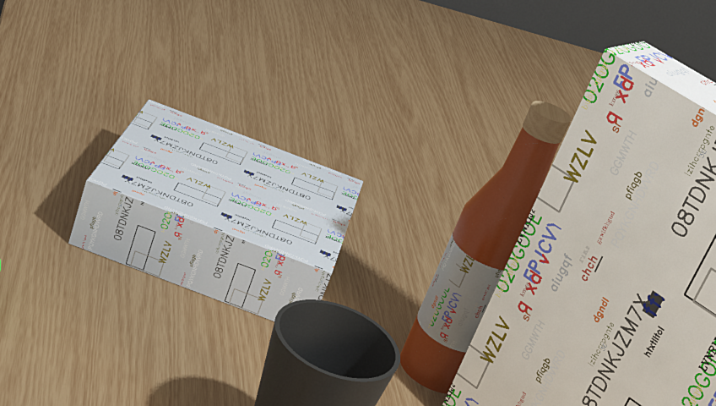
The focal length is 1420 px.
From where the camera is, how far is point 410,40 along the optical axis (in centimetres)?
170.6

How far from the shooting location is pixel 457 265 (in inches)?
40.66

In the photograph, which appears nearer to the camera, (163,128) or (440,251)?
(163,128)

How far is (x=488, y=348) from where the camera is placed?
1002 mm

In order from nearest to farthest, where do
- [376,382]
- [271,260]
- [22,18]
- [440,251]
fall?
[376,382], [271,260], [440,251], [22,18]

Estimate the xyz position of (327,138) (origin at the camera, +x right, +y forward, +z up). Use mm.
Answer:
(-30, 1391, 63)

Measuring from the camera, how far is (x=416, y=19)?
5.826ft

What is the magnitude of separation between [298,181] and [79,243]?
0.19 m

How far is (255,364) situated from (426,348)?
13.2 cm

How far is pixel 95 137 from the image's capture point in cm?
123.5

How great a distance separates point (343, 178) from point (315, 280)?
15.7cm

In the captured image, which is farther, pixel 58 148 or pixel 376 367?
pixel 58 148

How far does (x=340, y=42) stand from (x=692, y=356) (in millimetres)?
804

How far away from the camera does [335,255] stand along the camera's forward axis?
1077 mm

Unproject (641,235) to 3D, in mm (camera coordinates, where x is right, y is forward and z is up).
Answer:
(182, 913, -21)

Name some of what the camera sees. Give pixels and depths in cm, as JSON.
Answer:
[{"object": "box", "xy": [215, 212], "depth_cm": 107.2}]

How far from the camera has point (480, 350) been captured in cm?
100.7

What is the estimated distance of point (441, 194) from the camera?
1368 millimetres
